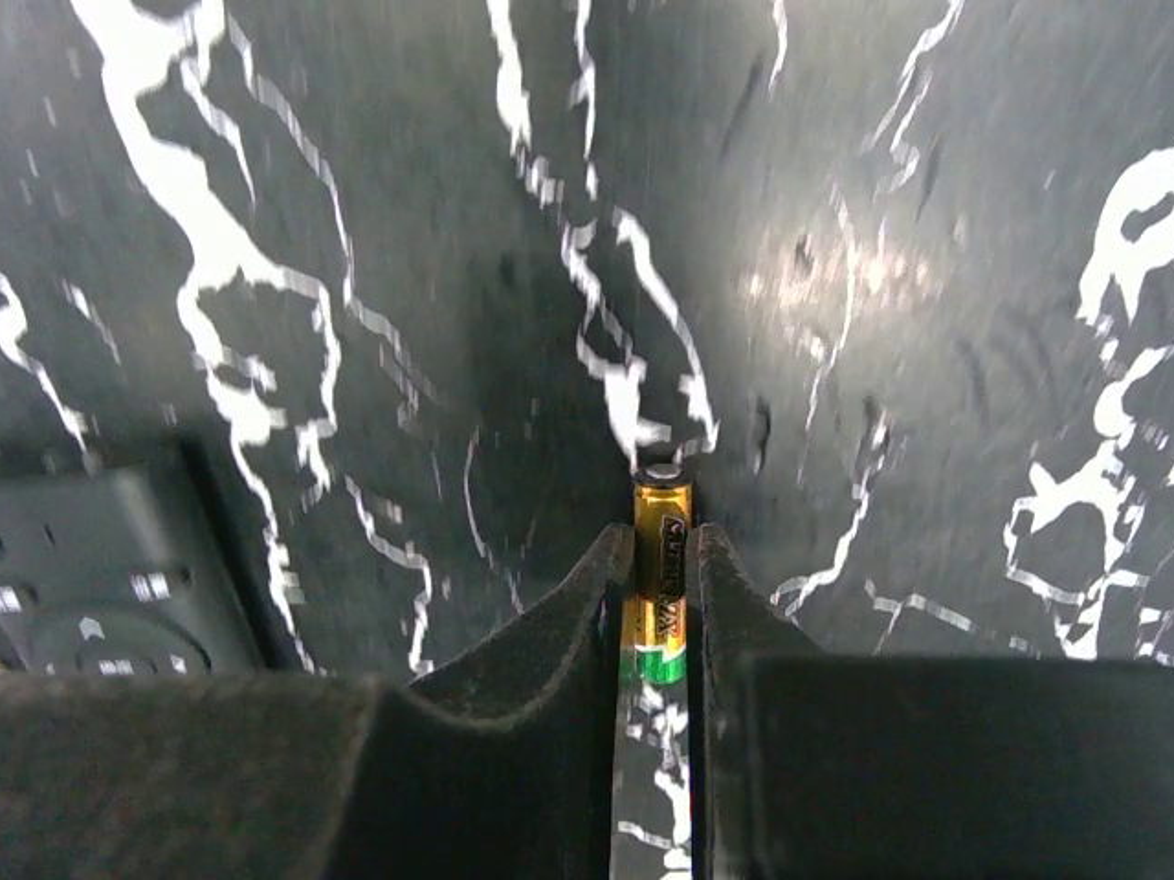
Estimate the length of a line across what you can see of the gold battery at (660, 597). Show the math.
Physical span ~ 4.3 cm
Endpoints: (658, 683), (665, 464)
Span in pixels = sqrt((665 - 658)**2 + (683 - 464)**2) = 219 px
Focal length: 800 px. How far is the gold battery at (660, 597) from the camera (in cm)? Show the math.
Depth = focal length * physical span / span in pixels = 800 * 4.3 / 219 = 15.7 cm
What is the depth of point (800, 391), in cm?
14.2
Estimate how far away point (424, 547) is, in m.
0.152
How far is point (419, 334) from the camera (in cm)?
13.2
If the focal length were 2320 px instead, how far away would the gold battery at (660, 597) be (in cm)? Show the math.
Depth = focal length * physical span / span in pixels = 2320 * 4.3 / 219 = 45.6 cm
